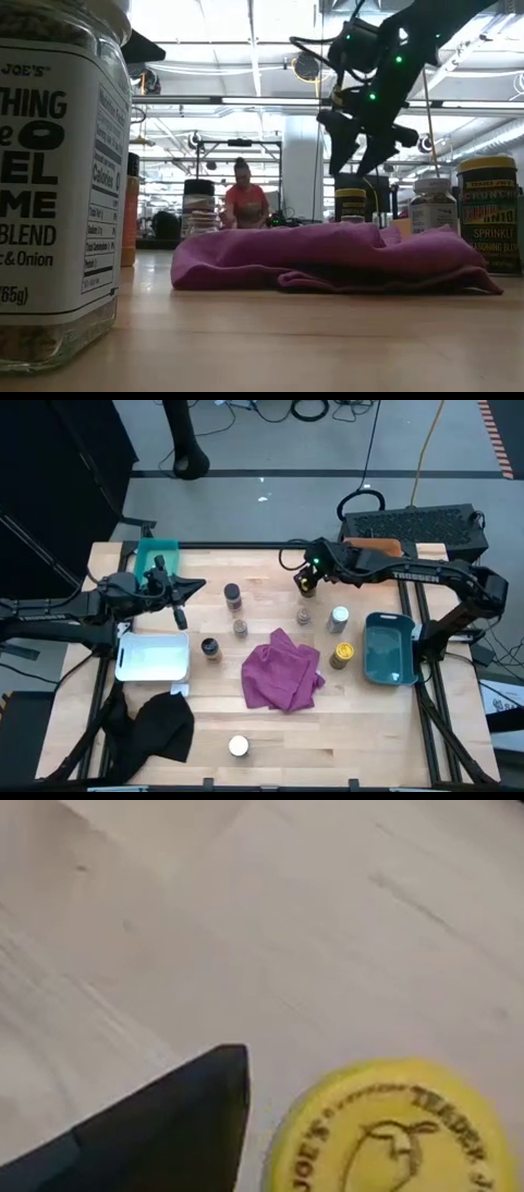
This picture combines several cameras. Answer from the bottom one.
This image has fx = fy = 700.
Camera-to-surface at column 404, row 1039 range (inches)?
9.6in
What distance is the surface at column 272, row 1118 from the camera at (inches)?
9.5in
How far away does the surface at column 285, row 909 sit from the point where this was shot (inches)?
10.3in
